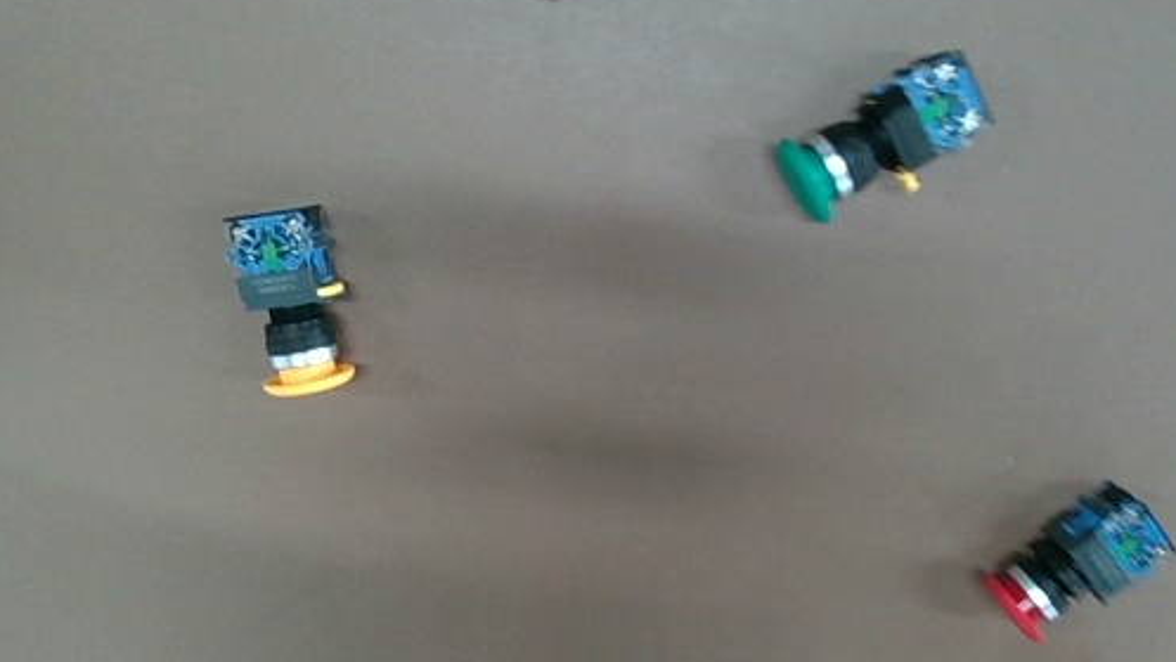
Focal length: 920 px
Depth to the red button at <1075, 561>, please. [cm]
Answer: Roughly 41.6 centimetres
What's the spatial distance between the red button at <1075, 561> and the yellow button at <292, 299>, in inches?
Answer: Roughly 14.4 inches
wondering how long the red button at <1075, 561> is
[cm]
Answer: Roughly 7.9 centimetres
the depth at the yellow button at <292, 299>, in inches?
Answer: Roughly 15.0 inches
